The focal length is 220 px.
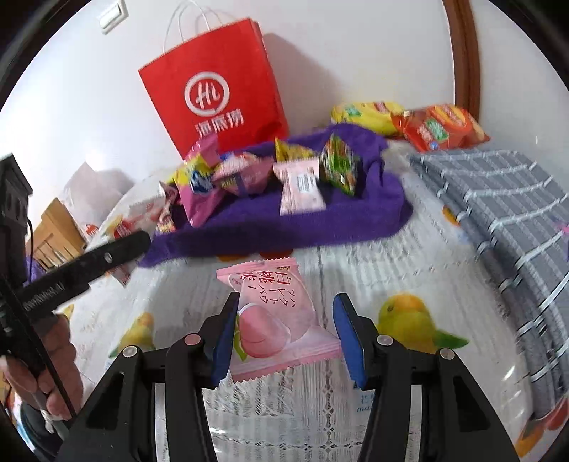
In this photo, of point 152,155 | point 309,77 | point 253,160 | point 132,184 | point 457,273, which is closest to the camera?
point 457,273

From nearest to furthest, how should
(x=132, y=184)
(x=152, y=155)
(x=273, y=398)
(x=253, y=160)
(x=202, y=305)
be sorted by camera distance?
1. (x=273, y=398)
2. (x=202, y=305)
3. (x=253, y=160)
4. (x=152, y=155)
5. (x=132, y=184)

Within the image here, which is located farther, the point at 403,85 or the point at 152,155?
the point at 152,155

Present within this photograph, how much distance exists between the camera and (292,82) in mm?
387

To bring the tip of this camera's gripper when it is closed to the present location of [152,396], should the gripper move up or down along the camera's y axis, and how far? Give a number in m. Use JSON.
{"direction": "down", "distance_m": 0.021}

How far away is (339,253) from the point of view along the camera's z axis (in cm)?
19.3

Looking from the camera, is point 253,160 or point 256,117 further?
point 256,117

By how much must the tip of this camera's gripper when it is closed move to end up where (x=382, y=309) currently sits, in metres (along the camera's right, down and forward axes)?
(0.068, 0.013, 0.017)

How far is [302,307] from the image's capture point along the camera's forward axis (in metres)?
0.119

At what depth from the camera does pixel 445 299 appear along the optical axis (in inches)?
5.28

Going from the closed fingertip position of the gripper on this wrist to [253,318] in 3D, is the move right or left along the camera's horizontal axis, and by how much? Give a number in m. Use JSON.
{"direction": "left", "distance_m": 0.018}

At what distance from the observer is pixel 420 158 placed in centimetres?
22.7

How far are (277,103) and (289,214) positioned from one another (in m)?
0.272

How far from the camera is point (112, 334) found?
0.177 meters

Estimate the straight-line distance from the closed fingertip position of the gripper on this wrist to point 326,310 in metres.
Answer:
0.043

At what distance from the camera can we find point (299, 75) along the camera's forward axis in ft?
1.225

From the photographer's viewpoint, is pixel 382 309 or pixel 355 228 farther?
pixel 355 228

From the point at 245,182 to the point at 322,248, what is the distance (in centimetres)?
12.5

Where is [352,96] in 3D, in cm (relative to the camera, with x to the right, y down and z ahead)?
(14.6, -33.5, 40.5)

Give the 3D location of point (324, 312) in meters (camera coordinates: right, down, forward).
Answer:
(0.027, 0.053, 0.158)

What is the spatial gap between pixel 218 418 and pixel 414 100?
65.8 centimetres

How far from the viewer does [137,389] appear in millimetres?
45

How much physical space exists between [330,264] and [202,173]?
0.614 ft

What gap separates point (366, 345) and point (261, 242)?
150 millimetres

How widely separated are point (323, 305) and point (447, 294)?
0.336ft

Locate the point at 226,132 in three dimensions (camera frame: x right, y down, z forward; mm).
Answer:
(-118, -208, 363)

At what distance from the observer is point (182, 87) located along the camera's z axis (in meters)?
0.285
